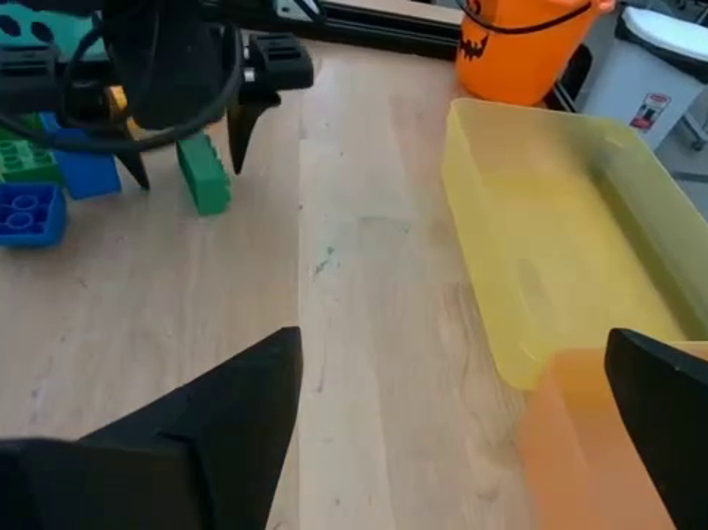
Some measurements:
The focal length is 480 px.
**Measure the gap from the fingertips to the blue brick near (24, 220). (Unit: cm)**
30.3 centimeters

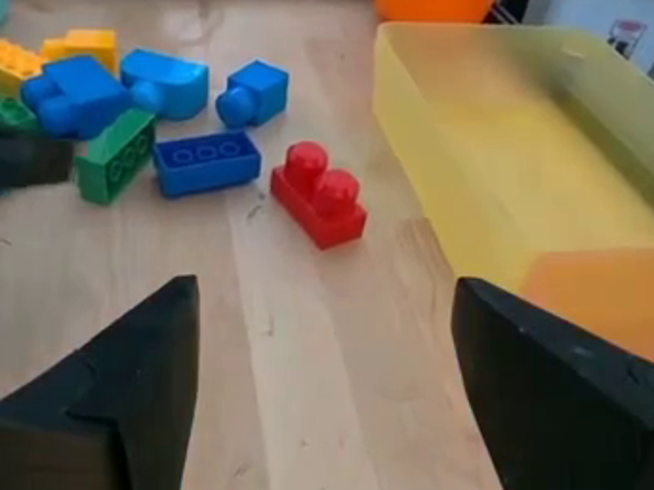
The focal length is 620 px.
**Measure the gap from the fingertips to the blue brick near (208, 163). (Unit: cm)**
28.0 centimeters

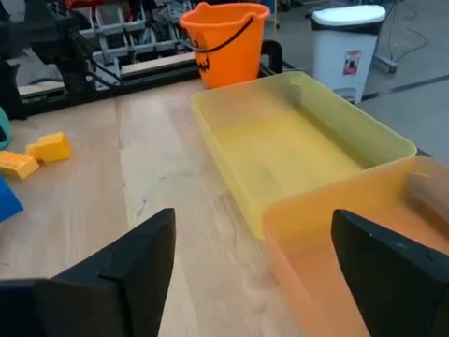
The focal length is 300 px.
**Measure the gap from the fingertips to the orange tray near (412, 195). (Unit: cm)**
26.9 centimeters

